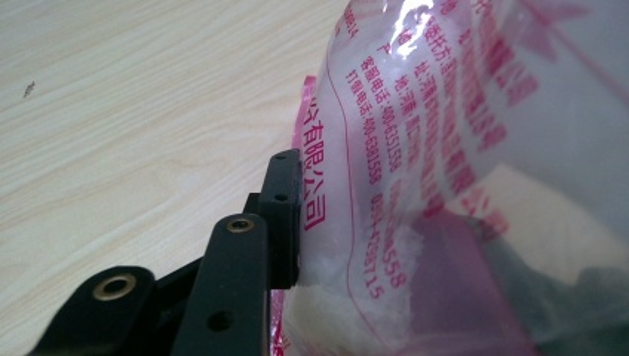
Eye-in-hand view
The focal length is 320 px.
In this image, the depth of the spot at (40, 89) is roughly 22.5 centimeters.
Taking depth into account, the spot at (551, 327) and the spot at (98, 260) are 17.7 centimeters apart.
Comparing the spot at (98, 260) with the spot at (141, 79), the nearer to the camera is the spot at (98, 260).
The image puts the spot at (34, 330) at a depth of 13.5 centimeters.
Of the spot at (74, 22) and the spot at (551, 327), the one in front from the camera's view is the spot at (551, 327).
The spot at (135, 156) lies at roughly 17.9 centimeters from the camera.
